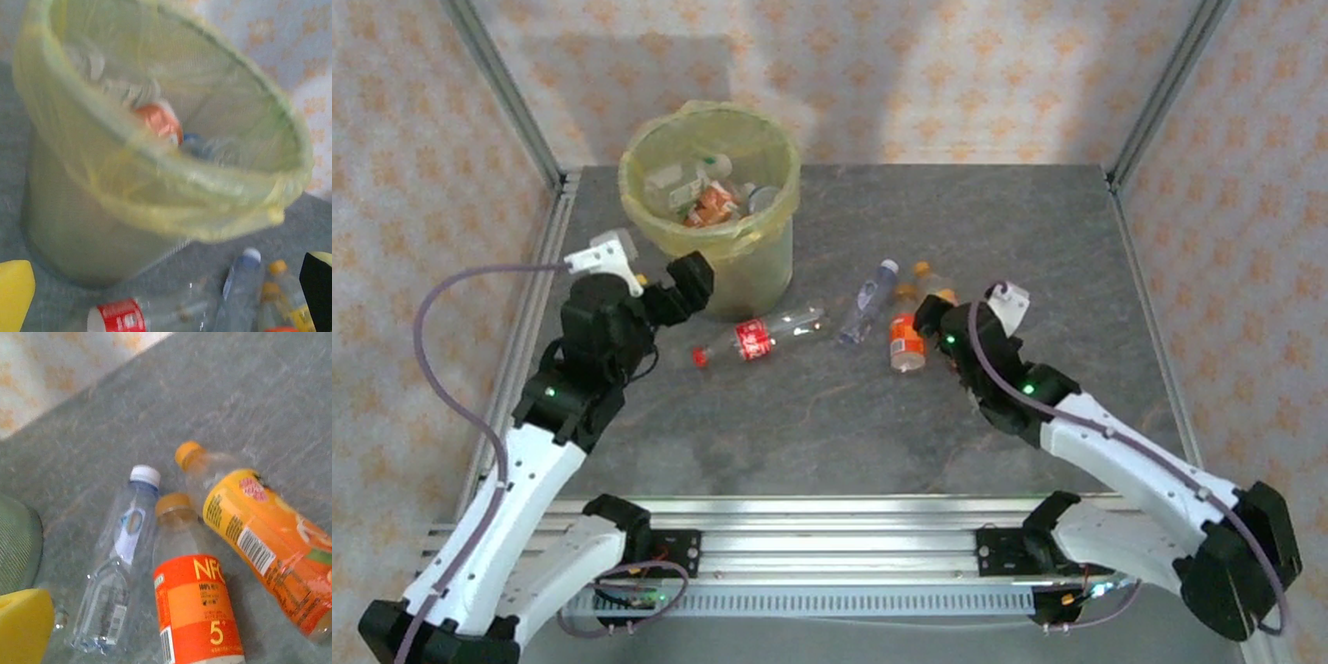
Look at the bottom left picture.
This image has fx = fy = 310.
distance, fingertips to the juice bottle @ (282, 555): 12.0 centimetres
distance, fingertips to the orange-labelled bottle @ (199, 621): 12.7 centimetres
